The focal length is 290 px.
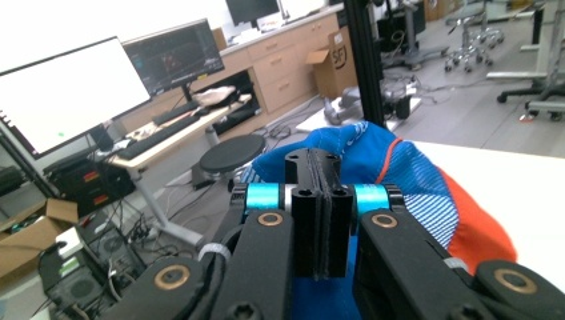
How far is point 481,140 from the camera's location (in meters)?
1.770

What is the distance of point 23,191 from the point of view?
2233mm

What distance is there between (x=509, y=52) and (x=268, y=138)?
252.2cm

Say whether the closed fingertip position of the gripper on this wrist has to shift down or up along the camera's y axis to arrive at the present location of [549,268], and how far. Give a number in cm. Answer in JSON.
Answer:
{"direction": "down", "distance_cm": 14.1}

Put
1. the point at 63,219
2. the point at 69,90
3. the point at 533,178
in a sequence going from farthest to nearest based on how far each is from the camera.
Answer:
1. the point at 63,219
2. the point at 69,90
3. the point at 533,178

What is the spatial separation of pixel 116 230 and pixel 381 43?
11.943 feet

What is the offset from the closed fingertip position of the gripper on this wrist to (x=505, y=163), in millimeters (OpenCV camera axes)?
(455, 0, 484)

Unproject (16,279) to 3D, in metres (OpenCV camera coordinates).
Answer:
(-1.709, 0.767, 1.849)

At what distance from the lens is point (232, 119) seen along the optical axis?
279.1 cm

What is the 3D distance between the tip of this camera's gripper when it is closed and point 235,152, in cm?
114.5

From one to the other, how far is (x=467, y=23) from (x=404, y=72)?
0.717m

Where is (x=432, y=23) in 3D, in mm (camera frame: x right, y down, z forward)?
(2249, -2053, 4314)

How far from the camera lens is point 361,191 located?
9.1 centimetres

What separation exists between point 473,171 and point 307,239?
2.129ft

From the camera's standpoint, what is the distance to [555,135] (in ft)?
5.296

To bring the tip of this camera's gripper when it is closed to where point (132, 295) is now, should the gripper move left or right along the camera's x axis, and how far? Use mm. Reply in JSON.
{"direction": "left", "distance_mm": 36}

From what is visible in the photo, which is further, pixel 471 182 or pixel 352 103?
pixel 352 103

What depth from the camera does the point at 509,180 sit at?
0.552 metres

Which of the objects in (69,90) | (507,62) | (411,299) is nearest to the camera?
(411,299)

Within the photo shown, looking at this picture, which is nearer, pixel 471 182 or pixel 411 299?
pixel 411 299

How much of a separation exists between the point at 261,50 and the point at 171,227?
190.4 cm

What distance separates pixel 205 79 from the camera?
2535 mm

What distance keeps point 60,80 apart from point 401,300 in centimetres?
168.0

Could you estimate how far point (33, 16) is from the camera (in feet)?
6.571

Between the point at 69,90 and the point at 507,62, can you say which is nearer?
the point at 69,90

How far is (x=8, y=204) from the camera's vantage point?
220.2 centimetres

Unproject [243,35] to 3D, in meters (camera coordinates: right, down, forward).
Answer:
(-0.409, -1.290, 2.988)
